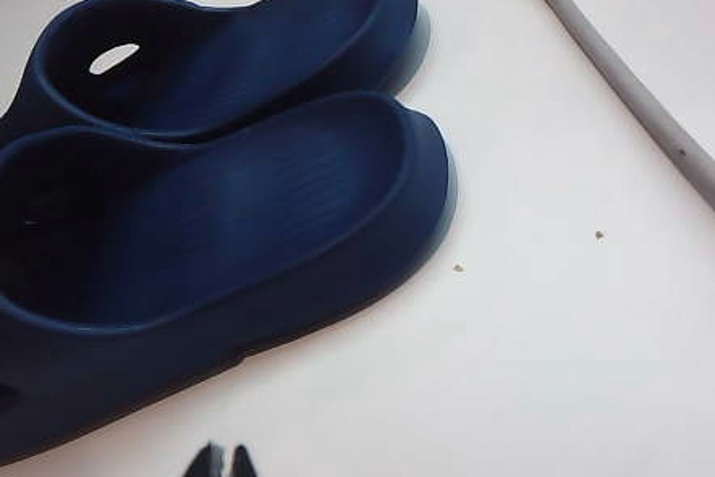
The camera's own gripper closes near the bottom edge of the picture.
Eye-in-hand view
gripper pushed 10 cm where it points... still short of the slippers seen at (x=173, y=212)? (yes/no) Yes
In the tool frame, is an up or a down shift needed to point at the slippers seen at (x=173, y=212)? Down
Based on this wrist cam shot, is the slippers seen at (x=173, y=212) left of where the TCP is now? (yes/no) Yes
